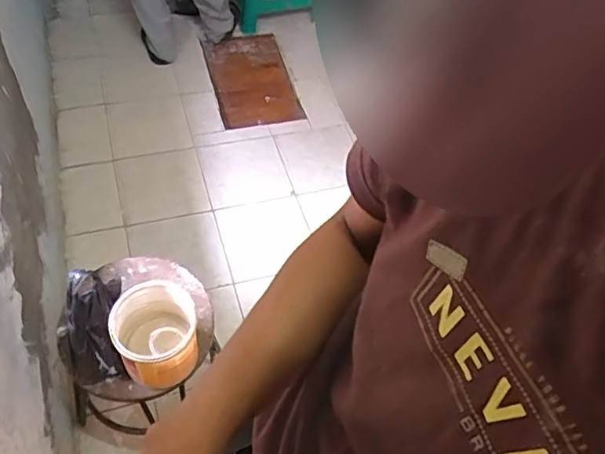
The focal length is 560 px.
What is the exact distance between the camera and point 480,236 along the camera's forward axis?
0.253 metres

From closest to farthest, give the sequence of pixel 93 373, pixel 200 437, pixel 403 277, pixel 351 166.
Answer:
pixel 403 277 → pixel 200 437 → pixel 351 166 → pixel 93 373

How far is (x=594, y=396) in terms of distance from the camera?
20.4 centimetres

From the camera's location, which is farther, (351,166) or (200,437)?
(351,166)

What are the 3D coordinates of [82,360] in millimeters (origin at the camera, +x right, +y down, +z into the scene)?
(-428, 260, 1064)

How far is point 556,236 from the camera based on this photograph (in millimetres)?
216

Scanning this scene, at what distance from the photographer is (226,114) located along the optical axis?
7.415 ft

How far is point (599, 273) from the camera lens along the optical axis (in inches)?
7.85

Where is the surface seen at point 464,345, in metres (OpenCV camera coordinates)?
(0.075, 0.055, 0.264)

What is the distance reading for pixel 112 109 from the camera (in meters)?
2.146

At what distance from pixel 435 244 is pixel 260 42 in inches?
94.27

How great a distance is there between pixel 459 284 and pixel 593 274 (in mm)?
70

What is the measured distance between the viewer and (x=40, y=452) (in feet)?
3.825

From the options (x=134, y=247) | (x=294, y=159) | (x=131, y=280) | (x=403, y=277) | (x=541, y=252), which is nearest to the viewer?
(x=541, y=252)

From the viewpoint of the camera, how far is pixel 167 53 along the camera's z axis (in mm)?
2329

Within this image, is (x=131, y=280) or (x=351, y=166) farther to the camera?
(x=131, y=280)

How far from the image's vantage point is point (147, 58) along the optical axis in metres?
2.305

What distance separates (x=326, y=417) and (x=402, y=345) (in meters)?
0.109

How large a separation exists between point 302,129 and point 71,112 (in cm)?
88.8

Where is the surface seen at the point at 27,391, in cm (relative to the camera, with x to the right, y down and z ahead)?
(-56.9, 34.0, 112.3)

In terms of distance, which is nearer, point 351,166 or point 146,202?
point 351,166

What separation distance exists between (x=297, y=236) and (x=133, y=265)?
77.1 centimetres

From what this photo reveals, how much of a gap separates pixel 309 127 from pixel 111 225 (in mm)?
820
